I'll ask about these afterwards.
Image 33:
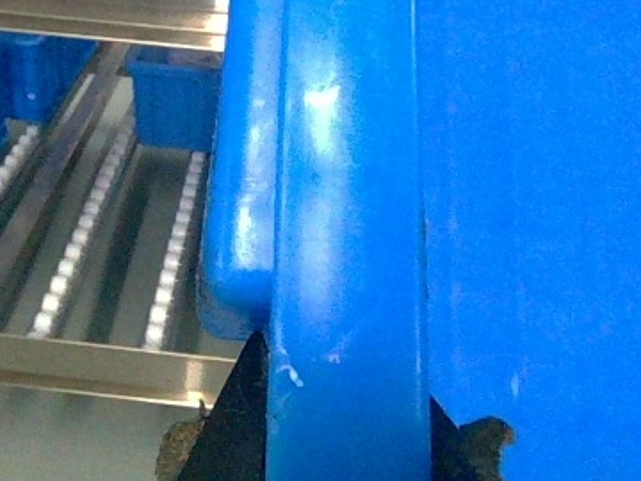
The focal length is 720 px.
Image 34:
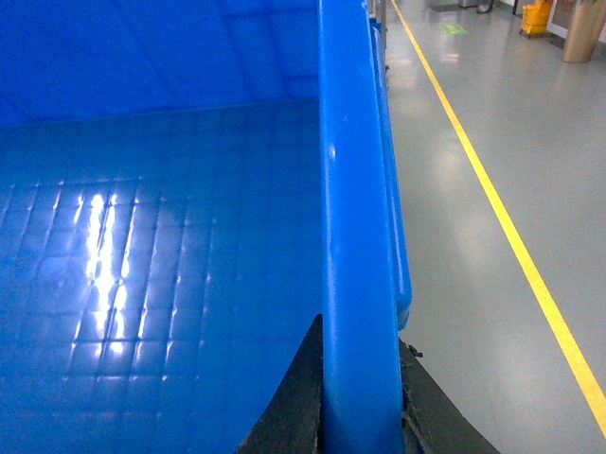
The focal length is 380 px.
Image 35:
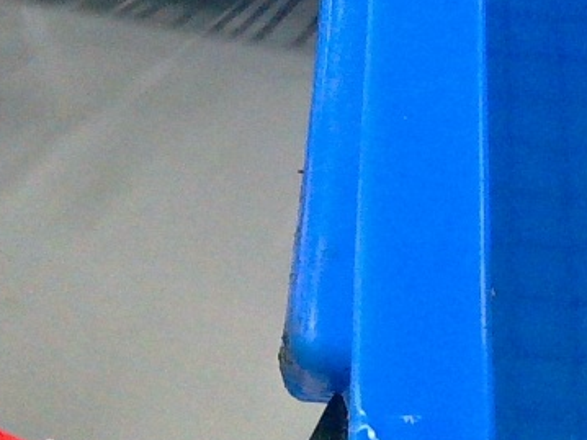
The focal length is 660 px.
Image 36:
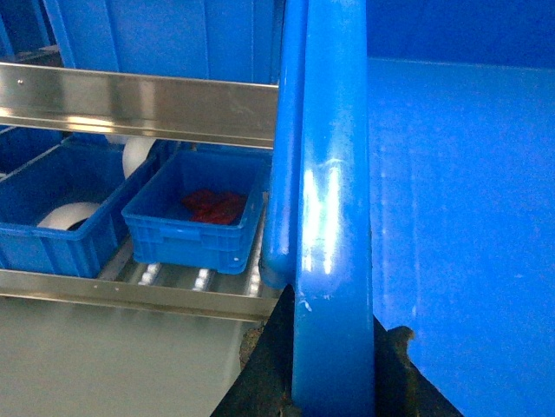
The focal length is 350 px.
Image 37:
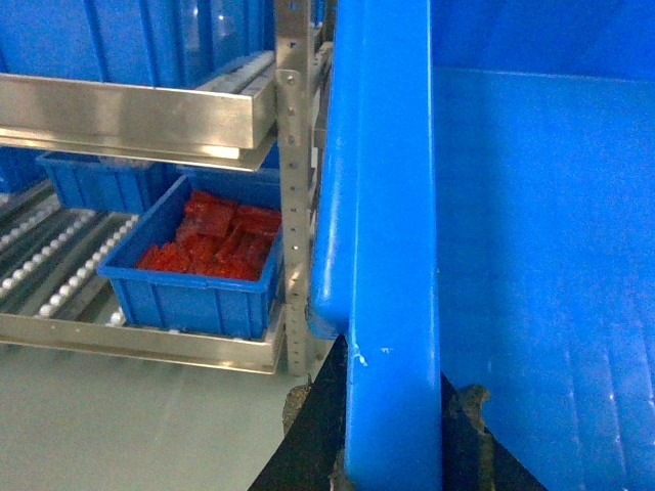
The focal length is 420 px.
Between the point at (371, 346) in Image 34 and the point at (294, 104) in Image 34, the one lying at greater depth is the point at (294, 104) in Image 34.
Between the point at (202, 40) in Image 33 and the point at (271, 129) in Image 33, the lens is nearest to the point at (271, 129) in Image 33.
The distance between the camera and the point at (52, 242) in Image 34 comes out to 291 millimetres.
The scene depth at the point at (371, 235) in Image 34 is 87 millimetres.
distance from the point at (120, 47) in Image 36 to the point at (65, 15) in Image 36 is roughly 78 millimetres
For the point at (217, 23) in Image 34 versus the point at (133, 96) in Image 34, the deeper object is the point at (133, 96) in Image 34.
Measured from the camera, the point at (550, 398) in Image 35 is 226 millimetres away.
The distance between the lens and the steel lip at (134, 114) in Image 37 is 529 millimetres.
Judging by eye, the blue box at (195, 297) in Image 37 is 835 millimetres from the camera.
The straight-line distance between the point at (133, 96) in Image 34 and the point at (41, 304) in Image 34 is 174 millimetres.
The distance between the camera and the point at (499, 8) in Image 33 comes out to 256 millimetres.
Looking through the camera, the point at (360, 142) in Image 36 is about 80 millimetres away.
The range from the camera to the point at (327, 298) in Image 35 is 76 millimetres.
